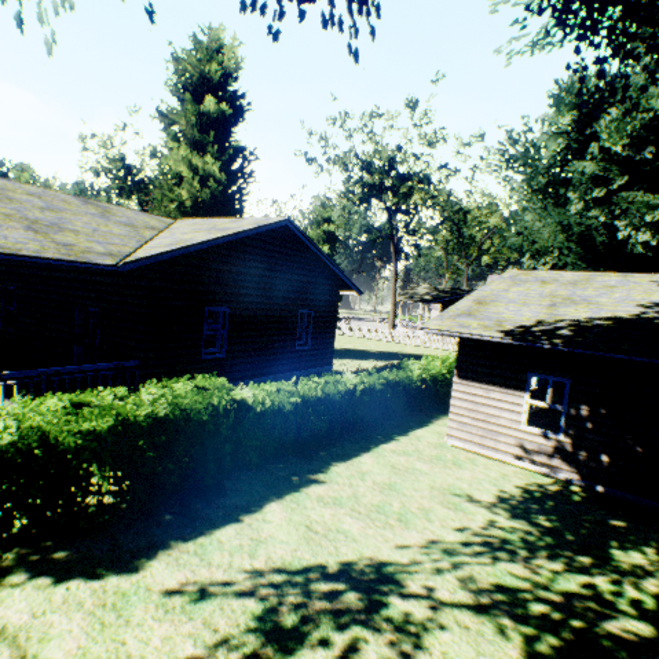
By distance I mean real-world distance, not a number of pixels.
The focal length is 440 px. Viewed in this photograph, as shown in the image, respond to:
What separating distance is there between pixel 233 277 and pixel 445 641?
35.9ft

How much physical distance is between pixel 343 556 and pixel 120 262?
26.0ft

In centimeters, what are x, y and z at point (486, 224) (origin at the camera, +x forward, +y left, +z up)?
(7088, -2453, 1651)

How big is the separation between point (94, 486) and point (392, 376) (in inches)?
393

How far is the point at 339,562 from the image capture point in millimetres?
7122

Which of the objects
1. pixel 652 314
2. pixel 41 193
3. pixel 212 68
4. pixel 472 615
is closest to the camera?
pixel 472 615

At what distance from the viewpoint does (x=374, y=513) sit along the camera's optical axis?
887 cm

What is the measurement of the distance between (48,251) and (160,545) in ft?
20.3

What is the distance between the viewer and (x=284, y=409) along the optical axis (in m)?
10.8

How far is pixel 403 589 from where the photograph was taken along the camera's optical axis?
261 inches

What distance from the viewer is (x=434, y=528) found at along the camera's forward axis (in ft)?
28.0

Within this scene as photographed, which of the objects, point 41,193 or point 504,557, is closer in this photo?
point 504,557

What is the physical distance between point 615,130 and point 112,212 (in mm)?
21403

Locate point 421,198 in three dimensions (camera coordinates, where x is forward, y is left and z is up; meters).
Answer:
(39.95, -8.15, 11.72)

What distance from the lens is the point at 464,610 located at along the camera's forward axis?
635 cm

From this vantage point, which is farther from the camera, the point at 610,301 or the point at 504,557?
the point at 610,301

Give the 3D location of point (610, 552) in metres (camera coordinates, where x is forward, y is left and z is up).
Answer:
(8.45, -5.18, -4.13)

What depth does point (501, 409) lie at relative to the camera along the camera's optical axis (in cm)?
1279

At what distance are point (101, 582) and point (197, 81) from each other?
28.7m

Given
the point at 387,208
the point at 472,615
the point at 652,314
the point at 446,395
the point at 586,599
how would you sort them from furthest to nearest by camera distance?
the point at 387,208, the point at 446,395, the point at 652,314, the point at 586,599, the point at 472,615

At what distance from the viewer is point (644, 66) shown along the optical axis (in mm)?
9854

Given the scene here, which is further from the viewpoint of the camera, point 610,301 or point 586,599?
point 610,301

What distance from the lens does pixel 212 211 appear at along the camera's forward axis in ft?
91.8
